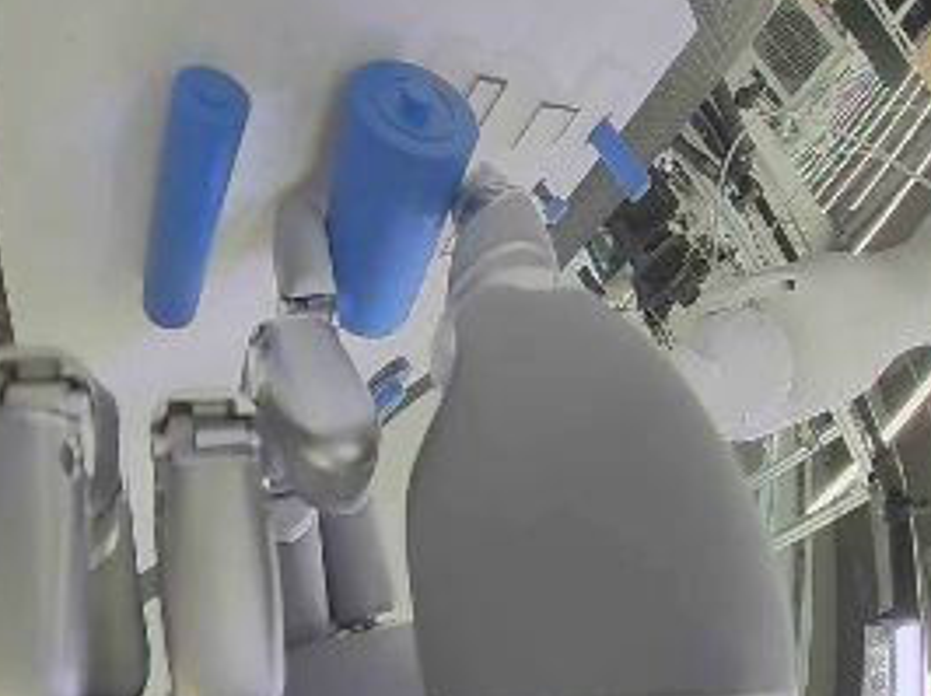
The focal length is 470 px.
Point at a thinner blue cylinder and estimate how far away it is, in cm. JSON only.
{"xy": [197, 194], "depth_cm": 7.8}
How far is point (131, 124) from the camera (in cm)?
7.6
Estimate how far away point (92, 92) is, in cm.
6.6
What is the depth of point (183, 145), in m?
0.072
